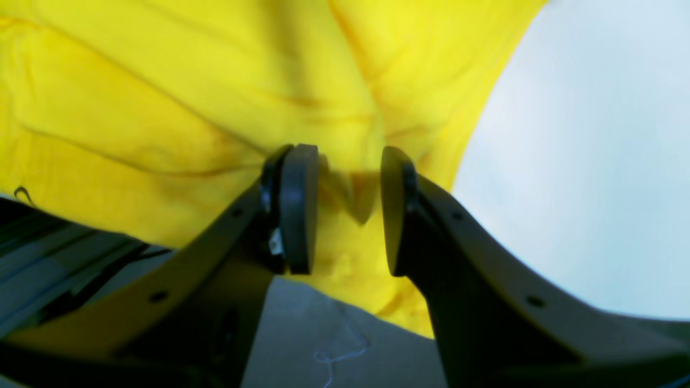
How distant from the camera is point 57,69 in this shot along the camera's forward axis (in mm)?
143

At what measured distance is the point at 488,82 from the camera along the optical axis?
5.82 inches

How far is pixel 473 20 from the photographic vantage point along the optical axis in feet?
0.457

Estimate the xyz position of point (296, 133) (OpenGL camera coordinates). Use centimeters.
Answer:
(-2.4, 3.0, -14.4)

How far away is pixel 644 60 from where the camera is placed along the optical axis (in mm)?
141

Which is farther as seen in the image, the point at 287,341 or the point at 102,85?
the point at 287,341

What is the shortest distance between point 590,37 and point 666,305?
0.172 m

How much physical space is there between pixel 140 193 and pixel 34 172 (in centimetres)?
6.0

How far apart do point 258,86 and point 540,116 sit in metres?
0.144

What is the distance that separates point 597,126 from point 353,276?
151 mm

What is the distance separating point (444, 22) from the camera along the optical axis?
0.141 meters

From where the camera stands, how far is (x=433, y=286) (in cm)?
8.8

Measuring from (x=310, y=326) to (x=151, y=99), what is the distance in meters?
0.166

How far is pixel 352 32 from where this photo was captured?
143 millimetres

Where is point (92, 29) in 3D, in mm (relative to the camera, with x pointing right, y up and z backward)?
(-124, 81, -143)

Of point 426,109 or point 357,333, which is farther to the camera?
point 357,333

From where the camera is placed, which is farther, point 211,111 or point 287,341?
point 287,341

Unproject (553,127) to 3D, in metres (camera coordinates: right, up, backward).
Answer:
(0.110, 0.035, -0.155)

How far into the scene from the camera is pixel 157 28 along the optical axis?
0.468ft

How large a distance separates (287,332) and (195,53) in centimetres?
17.9

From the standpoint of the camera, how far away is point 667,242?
0.169m
